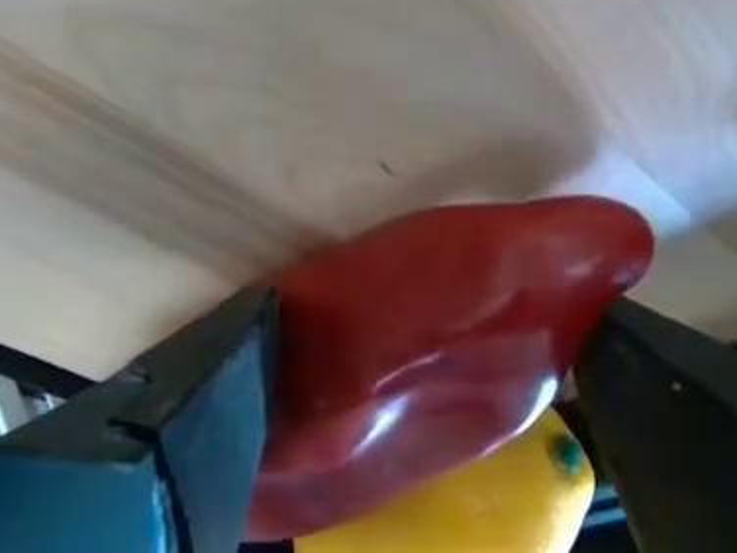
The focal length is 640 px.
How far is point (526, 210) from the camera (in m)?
0.092
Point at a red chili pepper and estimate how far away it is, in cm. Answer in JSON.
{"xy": [443, 310], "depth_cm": 9.1}
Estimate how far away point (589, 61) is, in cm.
7.9
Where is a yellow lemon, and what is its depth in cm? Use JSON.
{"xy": [504, 504], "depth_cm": 10.9}
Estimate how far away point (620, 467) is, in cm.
9.5
